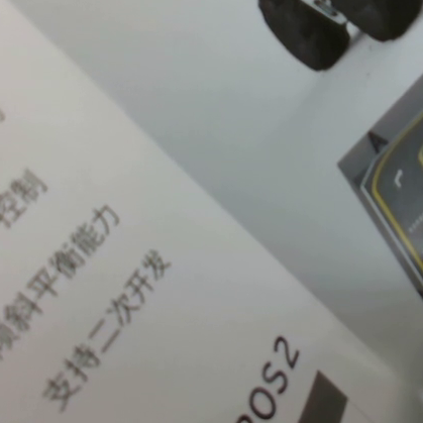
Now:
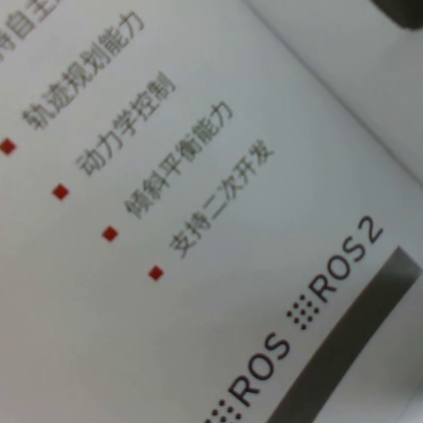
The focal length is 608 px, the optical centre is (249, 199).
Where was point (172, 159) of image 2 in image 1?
[45, 275]
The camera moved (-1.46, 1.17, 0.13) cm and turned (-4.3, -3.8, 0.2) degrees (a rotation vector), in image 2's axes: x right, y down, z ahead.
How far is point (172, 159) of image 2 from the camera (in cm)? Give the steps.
Same point in image 1: (45, 275)
Lens distortion: small
Corrected for the turn = (45, 275) rotated by (4.3, 3.8, -0.2) degrees = (90, 229)
Shift in x = 90 - 172 = -82 px
Pixels from centre = 90 - 249 = -159 px
Depth = (focal length × move right - pixels from centre × move ahead) / shift = (608 × (-1.46) - (-159) × 0.13) / (-82) = (-887.68 - (-20.67)) / (-82) = -867.01 / (-82) = 10.6 cm
